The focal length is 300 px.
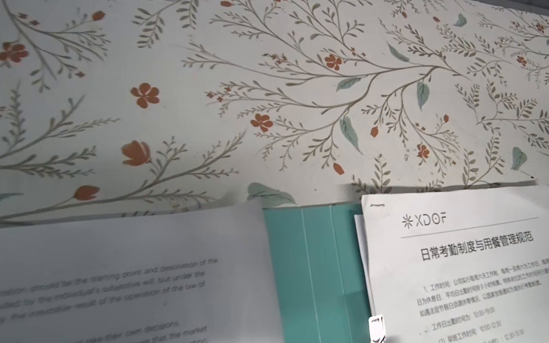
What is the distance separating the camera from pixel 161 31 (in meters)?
0.25

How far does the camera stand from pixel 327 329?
179 millimetres

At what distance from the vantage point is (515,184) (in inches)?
10.11

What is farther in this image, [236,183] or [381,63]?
[381,63]

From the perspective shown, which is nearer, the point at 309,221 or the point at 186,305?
the point at 186,305

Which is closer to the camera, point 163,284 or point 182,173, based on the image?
point 163,284

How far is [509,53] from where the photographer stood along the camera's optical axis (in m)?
0.33

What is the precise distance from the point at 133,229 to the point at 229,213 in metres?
0.05

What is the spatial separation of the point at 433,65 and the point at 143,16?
0.25 m

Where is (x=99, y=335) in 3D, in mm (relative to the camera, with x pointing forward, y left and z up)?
(164, 84, -76)

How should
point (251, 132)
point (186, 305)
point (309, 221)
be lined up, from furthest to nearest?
point (251, 132) > point (309, 221) > point (186, 305)

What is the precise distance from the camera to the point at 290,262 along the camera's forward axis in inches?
7.57

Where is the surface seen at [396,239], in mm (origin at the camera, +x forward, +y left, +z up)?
(205, -88, -45)

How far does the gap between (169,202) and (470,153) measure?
254 mm

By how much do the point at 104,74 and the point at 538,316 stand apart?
0.35 meters

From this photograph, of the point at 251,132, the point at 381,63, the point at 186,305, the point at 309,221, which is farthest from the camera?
the point at 381,63

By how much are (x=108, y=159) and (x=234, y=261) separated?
0.305 ft

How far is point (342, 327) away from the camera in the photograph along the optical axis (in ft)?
0.59

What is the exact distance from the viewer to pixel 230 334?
0.17 metres

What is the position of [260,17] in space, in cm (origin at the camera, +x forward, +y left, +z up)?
(27.3, 0.8, 11.8)

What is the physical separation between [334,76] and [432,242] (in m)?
0.15

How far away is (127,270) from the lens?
17.7 centimetres

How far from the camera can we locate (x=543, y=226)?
0.23 m
